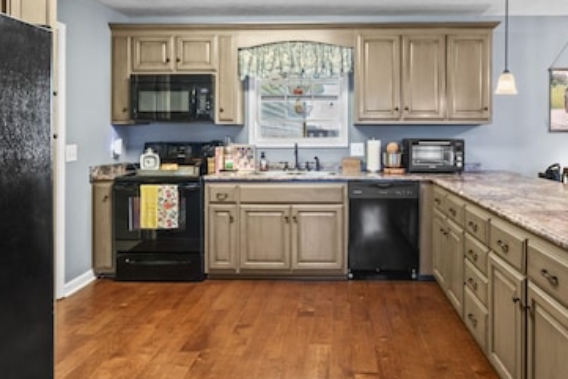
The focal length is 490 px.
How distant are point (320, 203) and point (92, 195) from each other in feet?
6.30

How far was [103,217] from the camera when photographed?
4.36 meters

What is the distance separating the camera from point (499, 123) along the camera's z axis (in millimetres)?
4563

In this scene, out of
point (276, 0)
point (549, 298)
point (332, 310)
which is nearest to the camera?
point (549, 298)

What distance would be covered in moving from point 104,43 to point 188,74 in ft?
2.50

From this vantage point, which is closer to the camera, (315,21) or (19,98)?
(19,98)

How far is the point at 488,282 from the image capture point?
243cm

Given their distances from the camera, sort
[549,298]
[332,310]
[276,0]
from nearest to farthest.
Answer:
[549,298]
[332,310]
[276,0]

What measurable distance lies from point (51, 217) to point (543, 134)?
14.0 ft

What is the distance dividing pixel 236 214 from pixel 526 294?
2.67 metres

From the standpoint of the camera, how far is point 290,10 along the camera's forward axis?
4429 mm

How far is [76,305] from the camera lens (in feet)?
12.5

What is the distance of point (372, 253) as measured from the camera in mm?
4109

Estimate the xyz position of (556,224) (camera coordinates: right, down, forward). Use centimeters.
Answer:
(104, 13, 179)

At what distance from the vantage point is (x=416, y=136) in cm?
460

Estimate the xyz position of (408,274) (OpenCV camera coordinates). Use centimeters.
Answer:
(106, 71, 413)

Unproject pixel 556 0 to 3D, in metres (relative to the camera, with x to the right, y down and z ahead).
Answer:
(2.36, -1.63, 3.88)

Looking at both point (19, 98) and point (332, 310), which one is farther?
point (332, 310)

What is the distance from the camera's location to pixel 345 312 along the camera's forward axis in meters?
3.45

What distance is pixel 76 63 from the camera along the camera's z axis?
4.01 m

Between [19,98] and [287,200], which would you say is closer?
[19,98]

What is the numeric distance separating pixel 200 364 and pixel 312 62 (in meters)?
2.74

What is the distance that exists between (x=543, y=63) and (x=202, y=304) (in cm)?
377
